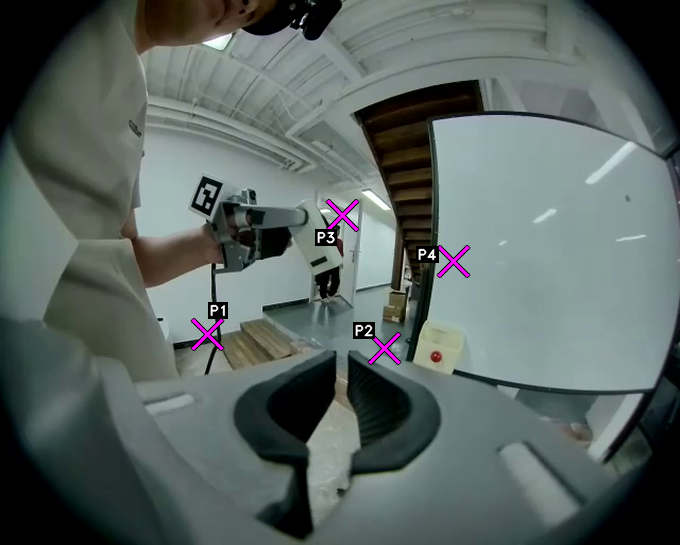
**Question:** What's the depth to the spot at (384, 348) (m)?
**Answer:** 1.51

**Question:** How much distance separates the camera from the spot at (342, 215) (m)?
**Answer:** 3.47

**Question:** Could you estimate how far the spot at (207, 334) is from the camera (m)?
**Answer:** 1.56

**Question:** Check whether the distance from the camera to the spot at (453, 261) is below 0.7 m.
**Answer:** yes

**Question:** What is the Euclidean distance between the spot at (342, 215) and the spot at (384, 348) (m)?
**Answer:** 2.84

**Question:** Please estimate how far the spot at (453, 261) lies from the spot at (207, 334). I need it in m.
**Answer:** 2.42

